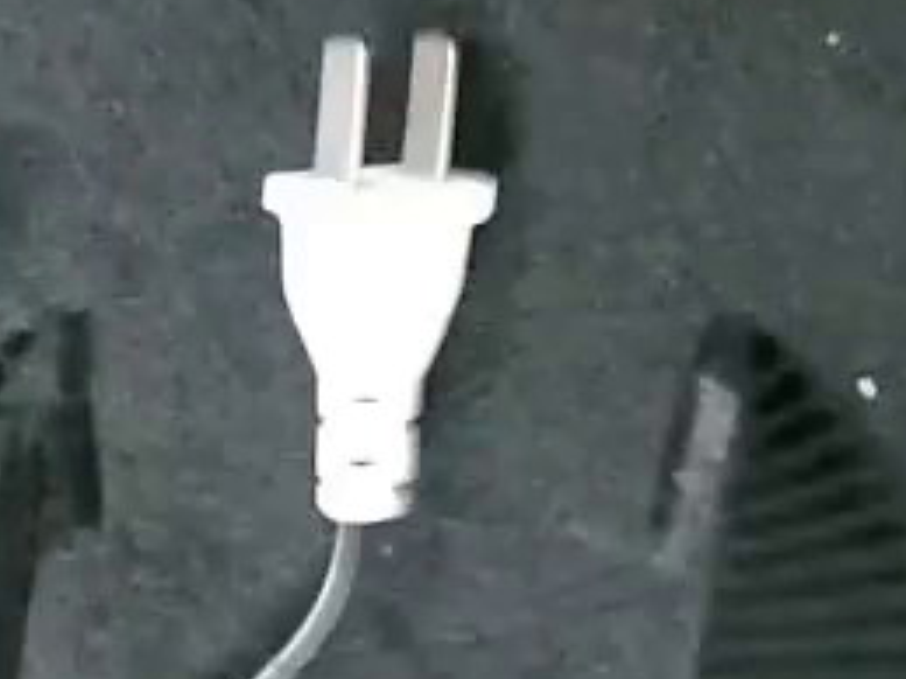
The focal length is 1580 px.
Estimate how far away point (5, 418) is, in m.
0.112
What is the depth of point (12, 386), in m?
0.115
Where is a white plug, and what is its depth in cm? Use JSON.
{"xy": [372, 236], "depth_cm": 16.8}
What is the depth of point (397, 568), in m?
0.187
